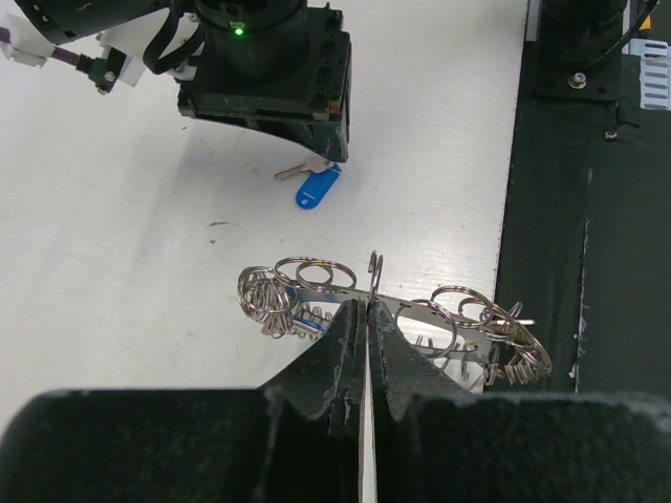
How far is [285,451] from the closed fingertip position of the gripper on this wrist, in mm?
110

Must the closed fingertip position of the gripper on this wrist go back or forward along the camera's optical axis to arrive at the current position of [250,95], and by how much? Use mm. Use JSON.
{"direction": "forward", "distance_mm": 115}

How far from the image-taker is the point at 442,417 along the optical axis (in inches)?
1.26

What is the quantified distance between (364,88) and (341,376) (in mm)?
371

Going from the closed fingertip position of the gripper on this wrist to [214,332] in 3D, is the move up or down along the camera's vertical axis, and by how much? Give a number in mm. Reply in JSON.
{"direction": "down", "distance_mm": 44}

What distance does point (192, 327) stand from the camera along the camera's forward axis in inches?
14.64

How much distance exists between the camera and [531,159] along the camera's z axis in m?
0.359

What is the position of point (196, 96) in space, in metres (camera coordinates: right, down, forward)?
(-0.080, -0.090, 0.271)

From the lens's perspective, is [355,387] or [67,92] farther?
[67,92]

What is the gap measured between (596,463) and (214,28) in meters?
0.256

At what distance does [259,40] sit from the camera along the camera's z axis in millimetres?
238

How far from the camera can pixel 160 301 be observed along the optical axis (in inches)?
15.16

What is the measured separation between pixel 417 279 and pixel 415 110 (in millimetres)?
153

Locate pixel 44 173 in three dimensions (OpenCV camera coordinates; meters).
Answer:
(-0.275, -0.074, 0.452)

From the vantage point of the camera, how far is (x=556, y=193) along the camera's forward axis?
13.63 inches

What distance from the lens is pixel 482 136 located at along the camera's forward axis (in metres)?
0.374

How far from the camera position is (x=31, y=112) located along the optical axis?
48.0 centimetres

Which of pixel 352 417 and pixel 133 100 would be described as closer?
pixel 352 417

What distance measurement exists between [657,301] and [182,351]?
359mm

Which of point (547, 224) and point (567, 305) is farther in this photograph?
point (547, 224)

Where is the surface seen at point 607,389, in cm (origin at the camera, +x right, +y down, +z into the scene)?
(18.7, 9.5, 29.5)

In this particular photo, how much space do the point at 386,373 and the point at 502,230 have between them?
29.2 centimetres

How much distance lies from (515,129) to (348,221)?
0.160 metres

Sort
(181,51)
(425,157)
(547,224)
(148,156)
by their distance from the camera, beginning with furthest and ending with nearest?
(148,156) > (425,157) > (547,224) > (181,51)

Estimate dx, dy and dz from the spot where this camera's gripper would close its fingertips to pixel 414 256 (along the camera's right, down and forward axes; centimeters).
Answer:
(5.1, -1.6, 20.4)

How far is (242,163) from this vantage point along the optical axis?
411mm

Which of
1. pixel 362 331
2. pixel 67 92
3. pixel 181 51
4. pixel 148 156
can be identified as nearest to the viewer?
pixel 362 331
